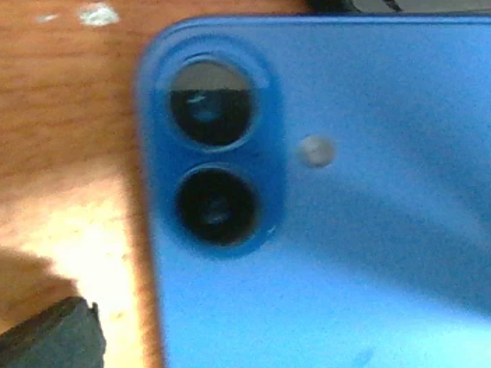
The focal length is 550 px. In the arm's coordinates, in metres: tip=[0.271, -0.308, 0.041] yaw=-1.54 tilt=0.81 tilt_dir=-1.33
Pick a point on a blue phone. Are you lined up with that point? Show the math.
Blue phone: at (353, 171)
Spot straight below the gripper: (312, 319)
Offset right in the image ≈ 0.007 m
Offset up in the image ≈ 0.028 m
Image right, in the arm's axes = (cos(yaw), sin(yaw)) = (cos(-1.54), sin(-1.54)) = (0.031, -1.000)
Image up, in the arm's axes = (-sin(yaw), cos(yaw)) = (1.000, 0.031)
Move = offset right × image right + offset up × image up = 0.007 × (0.031, -1.000) + 0.028 × (1.000, 0.031) = (0.028, -0.006) m
Goal = tip + move = (0.271, -0.308) + (0.028, -0.006) = (0.299, -0.314) m
Length of the move = √(0.028² + (-0.006)²) = 0.029 m
Lined up (within 0.02 m)? 0.029 ≥ 0.02, so no
